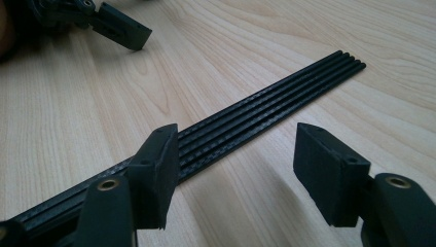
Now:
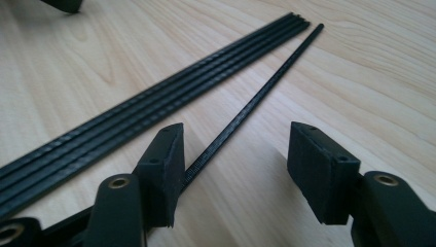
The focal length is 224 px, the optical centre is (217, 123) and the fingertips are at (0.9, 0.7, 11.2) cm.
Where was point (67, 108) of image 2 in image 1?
[129, 135]
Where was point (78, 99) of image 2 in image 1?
[138, 127]
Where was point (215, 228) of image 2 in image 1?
out of view
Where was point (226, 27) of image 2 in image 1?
[274, 64]
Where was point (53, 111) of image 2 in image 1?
[118, 137]
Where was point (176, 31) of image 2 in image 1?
[226, 67]
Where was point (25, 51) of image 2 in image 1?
[98, 83]
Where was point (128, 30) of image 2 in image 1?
[183, 65]
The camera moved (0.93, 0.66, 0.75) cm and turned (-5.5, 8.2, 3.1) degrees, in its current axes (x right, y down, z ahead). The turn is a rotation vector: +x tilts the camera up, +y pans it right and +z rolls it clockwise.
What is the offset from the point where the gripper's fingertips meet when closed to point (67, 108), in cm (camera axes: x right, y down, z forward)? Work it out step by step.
Match in image 1: (129, 135)
Lens distortion: small
With the camera's turn undone = (129, 135) rotated by (5.5, -8.2, -3.1) degrees = (90, 120)
Parallax in x = 90 − 67 = 23 px
Pixels from centre = 90 − 217 = -127 px
Depth = (focal length × move right − pixels from centre × move ahead) ÷ parallax = (224 × 0.93 − (-127) × 0.75) ÷ 23 = (208.32 − (-95.25)) ÷ 23 = 303.57 ÷ 23 = 13.2 cm
Right of the camera = (x − centre x) × depth ÷ focal length = (67 − 217) × 13.2 ÷ 224 = -8.8 cm
Down from the camera = (y − centre y) × depth ÷ focal length = (108 − 123) × 13.2 ÷ 224 = -0.9 cm
From the fingertips = (right, down, depth) − fingertips = (-8.8, -0.9, 13.2) − (0.9, 0.7, 11.2) = (-9.7, -1.6, 2.0) cm
Between the fingers? no
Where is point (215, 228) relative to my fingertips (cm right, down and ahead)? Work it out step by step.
Match in image 1: out of view, so can't triangulate
Depth ≈ 9.5 cm
Right of the camera = (x − centre x) × depth ÷ focal length = (215 − 217) × 9.5 ÷ 224 = -0.1 cm
Down from the camera = (y − centre y) × depth ÷ focal length = (228 − 123) × 9.5 ÷ 224 = 4.5 cm
From the fingertips = (right, down, depth) − fingertips = (-0.1, 4.5, 9.5) − (0.9, 0.7, 11.2) = (-1.0, 3.8, -1.7) cm
Between the fingers? no
